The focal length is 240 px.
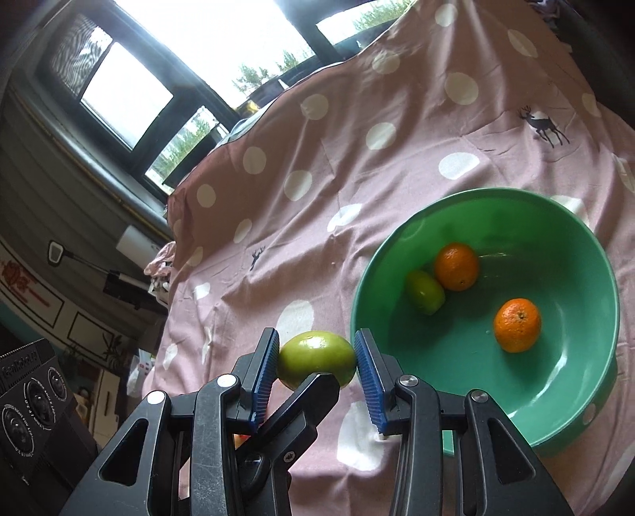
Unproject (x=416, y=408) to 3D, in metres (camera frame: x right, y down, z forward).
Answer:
(0.031, 0.042, 0.063)

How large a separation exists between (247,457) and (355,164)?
46.6 cm

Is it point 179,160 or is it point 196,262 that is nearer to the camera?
point 196,262

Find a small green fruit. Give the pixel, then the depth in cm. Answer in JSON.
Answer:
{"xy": [425, 293], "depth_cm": 20.8}

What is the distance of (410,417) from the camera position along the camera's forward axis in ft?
0.20

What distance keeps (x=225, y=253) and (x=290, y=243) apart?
25.2 centimetres

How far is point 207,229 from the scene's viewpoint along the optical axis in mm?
664

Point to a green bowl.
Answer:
[587, 397]

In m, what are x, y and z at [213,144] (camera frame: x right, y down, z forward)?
(-0.568, -0.705, 1.132)

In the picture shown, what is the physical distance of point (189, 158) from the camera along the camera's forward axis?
1166 millimetres

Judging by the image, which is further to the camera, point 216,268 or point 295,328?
point 216,268

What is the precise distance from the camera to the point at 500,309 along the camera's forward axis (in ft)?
0.52

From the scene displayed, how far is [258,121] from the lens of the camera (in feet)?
1.70

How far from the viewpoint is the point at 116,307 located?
1599mm

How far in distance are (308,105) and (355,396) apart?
0.57m

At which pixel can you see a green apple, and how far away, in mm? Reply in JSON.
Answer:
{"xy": [314, 355], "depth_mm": 108}

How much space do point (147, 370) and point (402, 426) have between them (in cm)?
120.6

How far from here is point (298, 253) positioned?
356 mm

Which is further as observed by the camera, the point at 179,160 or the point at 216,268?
the point at 179,160

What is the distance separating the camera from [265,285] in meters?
0.38
